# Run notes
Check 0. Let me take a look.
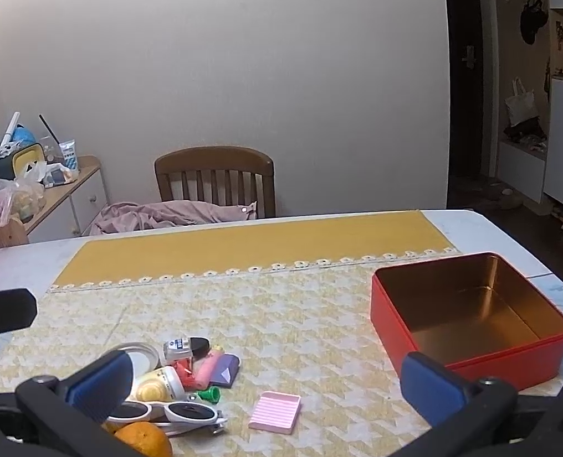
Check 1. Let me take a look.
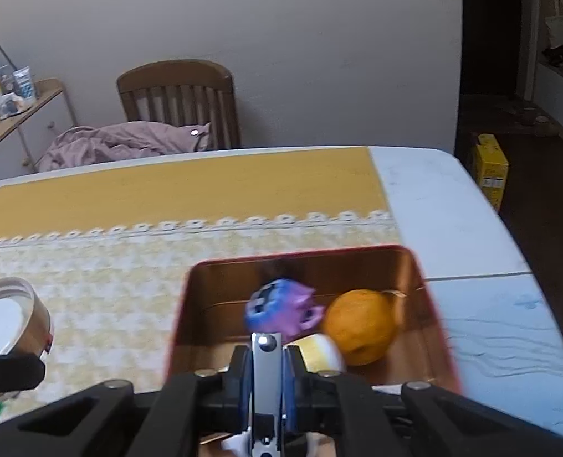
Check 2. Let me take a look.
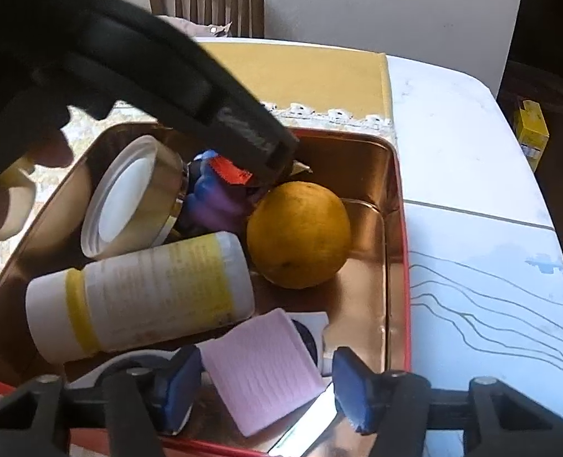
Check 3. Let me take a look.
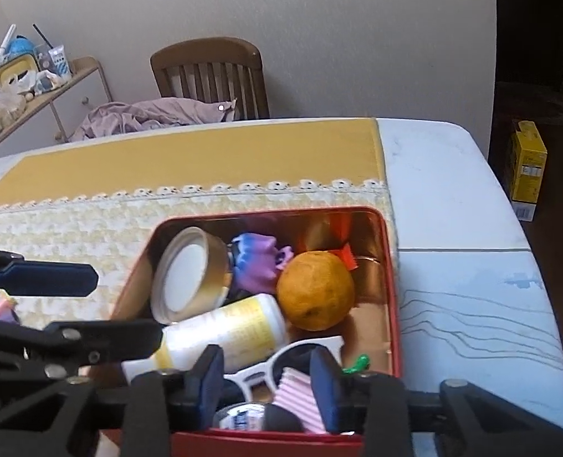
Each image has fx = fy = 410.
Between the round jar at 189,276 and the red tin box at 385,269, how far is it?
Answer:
0.14 metres
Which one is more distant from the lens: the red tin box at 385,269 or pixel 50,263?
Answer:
The red tin box at 385,269
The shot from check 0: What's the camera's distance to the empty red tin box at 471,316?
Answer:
0.47 metres
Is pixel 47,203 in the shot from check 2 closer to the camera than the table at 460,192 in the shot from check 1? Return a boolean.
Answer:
True
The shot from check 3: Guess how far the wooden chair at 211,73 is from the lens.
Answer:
1.20 metres
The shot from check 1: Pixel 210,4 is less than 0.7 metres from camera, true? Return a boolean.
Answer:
False
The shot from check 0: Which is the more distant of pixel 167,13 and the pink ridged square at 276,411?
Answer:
Pixel 167,13
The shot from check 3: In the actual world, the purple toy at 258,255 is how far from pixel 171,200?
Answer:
0.22 metres
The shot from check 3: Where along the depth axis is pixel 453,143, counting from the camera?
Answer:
0.49 metres
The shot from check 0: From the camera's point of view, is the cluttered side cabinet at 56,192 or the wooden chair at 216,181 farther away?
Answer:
The wooden chair
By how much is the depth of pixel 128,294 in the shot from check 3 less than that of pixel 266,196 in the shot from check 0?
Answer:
0.98 metres
